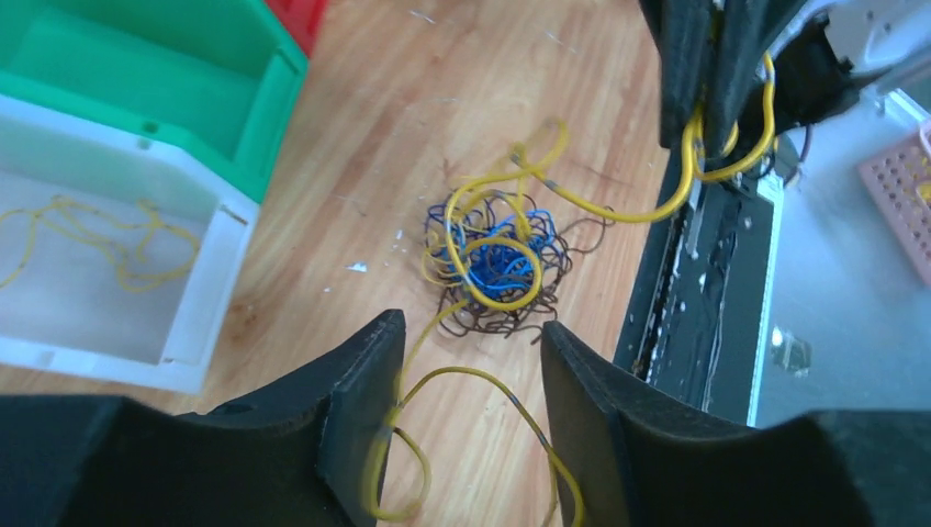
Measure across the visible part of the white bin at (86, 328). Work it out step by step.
True size: about 12.2 cm
Edge pixels: (92, 378), (132, 134)
Apparent size = sqrt((132 - 92)^2 + (378 - 134)^2) = 247 px
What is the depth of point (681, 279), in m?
0.471
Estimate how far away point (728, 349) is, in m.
0.463
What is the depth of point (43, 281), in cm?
27.2
